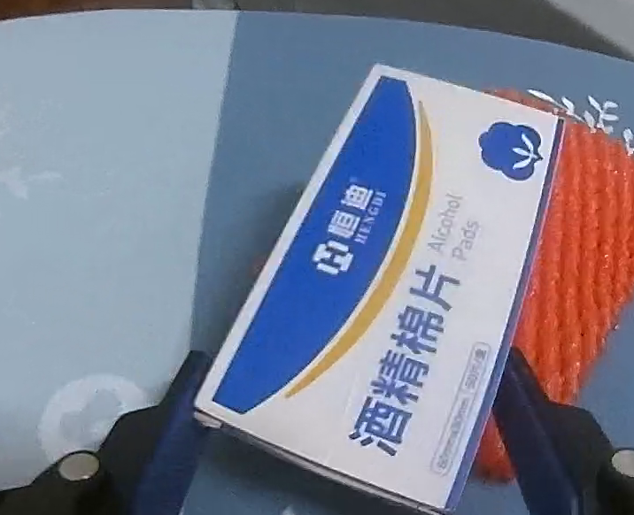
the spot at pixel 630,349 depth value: 160 millimeters.
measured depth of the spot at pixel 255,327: 112 millimeters.
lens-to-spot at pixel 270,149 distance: 212 millimeters.
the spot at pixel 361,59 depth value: 260 millimeters.
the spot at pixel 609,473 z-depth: 71 millimeters.
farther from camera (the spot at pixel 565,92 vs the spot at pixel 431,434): The spot at pixel 565,92.
